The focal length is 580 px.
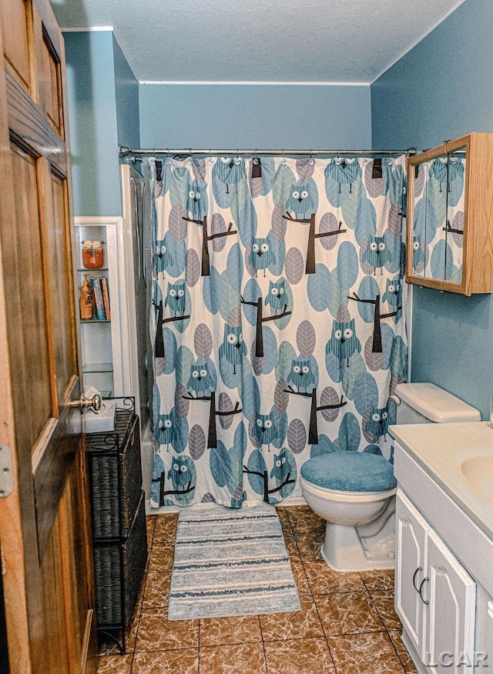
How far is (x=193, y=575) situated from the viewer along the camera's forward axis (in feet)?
8.60

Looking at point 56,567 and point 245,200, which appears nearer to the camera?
point 56,567

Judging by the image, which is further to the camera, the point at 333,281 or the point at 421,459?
the point at 333,281

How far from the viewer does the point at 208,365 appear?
3.11 meters

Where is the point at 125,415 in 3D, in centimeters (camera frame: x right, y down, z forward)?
(-51, 33, 245)

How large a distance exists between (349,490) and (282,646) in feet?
2.19

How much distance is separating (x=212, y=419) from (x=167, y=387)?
304mm

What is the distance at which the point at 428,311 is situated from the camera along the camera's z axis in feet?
9.38

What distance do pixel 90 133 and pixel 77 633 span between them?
2173 mm

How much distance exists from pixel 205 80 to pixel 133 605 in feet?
9.38

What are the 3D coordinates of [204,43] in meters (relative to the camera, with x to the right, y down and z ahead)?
(-0.21, -1.44, 2.83)

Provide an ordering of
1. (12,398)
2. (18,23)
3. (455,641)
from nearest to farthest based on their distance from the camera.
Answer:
(12,398) < (18,23) < (455,641)

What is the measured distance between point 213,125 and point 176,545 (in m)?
2.43

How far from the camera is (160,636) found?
223 cm

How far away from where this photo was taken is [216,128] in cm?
353

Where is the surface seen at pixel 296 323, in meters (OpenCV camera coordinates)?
(0.27, -0.07, 3.10)

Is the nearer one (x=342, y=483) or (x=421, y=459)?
(x=421, y=459)

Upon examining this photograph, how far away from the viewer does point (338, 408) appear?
319 cm

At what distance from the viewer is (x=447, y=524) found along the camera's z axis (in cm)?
163

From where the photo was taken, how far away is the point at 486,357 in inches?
88.7

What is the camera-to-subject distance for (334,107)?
357 cm

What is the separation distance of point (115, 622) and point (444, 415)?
4.86ft

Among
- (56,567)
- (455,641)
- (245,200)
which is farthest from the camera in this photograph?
(245,200)
